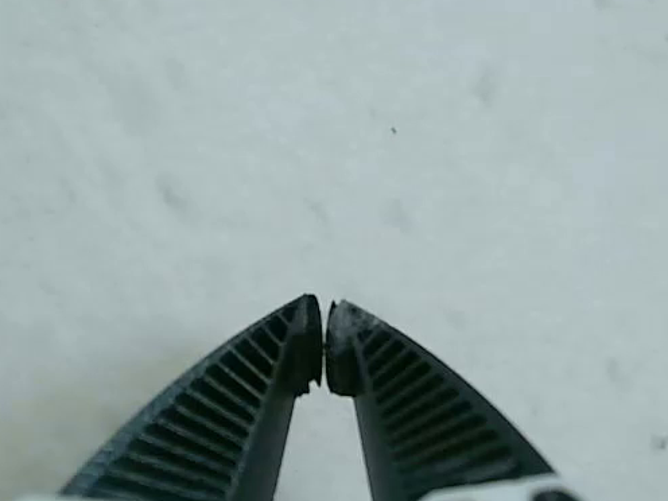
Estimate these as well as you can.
(1) Are the camera and pixel x=213, y=437 separated by more than 60 mm?
Solution: Yes
(2) Are the camera and pixel x=402, y=210 separated by more than 100 mm?
Solution: Yes
(3) Are the camera and pixel x=581, y=204 separated by more than 100 mm?
Solution: Yes
(4) Are the camera and pixel x=321, y=32 separated by more than 100 mm?
Solution: Yes
(5) Are the camera and pixel x=610, y=101 separated by more than 98 mm?
Solution: Yes
